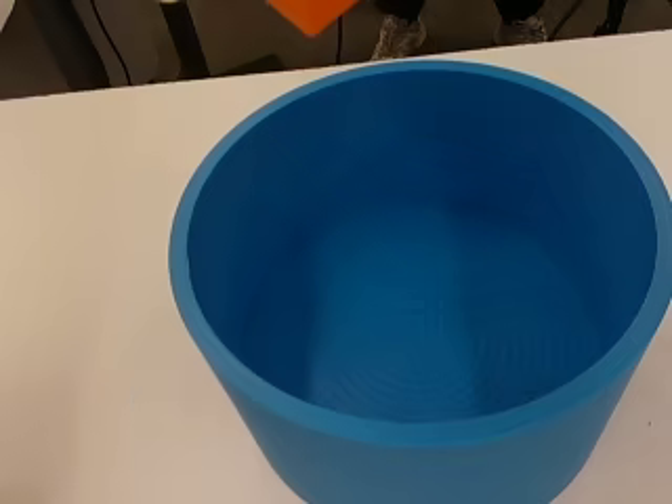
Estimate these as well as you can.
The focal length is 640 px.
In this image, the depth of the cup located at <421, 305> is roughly 30.6 centimetres.
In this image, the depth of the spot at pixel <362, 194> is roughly 30.2 centimetres.
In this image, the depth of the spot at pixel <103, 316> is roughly 33.0 centimetres.
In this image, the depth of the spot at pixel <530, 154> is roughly 26.0 centimetres.
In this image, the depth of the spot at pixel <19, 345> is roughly 32.5 centimetres.
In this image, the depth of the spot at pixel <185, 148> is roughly 40.1 centimetres.
